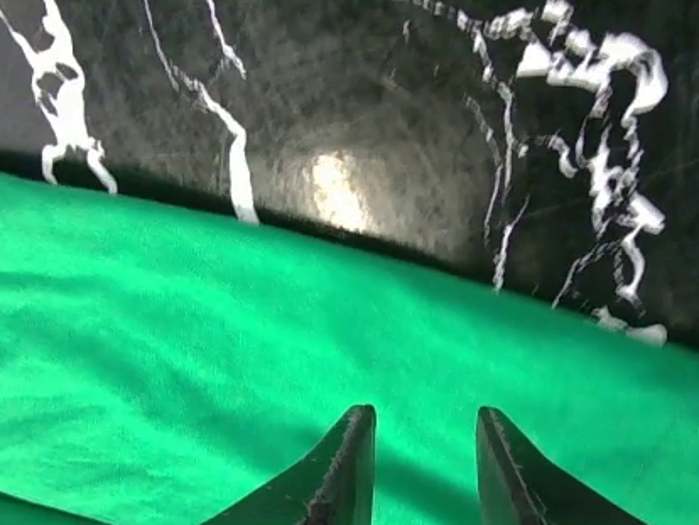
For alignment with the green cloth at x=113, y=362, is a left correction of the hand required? Yes
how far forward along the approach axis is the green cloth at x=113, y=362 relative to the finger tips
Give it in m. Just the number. 0.046
